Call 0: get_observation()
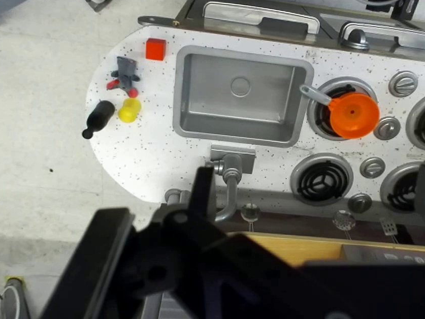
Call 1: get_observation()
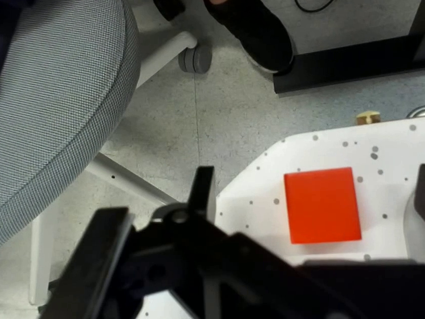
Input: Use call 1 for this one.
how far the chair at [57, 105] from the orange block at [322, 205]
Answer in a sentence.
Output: I get 11.8 inches.
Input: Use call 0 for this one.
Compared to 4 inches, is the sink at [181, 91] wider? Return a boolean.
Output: true
